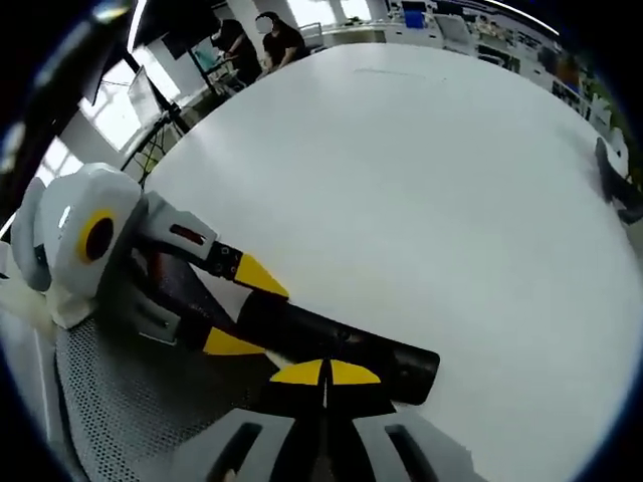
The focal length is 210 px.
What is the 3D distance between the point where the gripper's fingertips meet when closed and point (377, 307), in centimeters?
4.1

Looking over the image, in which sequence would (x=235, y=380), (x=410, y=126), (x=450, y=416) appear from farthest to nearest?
1. (x=410, y=126)
2. (x=235, y=380)
3. (x=450, y=416)

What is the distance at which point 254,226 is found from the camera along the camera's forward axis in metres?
0.218

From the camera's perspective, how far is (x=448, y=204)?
0.168 metres

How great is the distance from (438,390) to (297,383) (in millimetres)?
105

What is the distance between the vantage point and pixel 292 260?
187mm

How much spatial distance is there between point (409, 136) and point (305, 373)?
0.893ft

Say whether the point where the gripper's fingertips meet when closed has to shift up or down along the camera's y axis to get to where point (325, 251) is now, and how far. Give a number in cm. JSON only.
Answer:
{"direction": "up", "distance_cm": 6.1}

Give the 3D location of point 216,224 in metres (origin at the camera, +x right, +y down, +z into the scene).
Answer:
(-0.134, -0.043, 0.240)

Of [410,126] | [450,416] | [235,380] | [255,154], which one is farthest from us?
[255,154]

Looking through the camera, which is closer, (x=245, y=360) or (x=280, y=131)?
(x=245, y=360)

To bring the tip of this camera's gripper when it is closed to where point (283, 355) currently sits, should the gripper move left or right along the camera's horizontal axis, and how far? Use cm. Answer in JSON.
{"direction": "left", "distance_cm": 4.0}

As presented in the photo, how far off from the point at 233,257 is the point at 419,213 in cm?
15.6

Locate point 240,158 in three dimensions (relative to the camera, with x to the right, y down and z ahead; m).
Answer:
(-0.134, -0.162, 0.296)

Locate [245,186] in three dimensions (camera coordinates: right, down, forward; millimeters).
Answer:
(-103, -95, 256)

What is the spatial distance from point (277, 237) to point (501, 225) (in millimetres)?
219

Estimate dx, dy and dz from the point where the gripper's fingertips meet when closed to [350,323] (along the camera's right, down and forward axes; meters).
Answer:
(0.008, -0.007, 0.023)

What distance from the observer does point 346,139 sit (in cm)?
24.4

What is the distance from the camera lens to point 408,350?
11.6 cm

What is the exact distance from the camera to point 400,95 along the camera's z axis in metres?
0.273

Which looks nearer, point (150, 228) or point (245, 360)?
point (150, 228)

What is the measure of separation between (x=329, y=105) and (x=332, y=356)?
0.377 m

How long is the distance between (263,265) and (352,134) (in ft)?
0.668

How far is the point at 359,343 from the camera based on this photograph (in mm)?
125

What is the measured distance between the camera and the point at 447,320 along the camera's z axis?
131 millimetres

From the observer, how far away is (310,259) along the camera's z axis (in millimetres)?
182
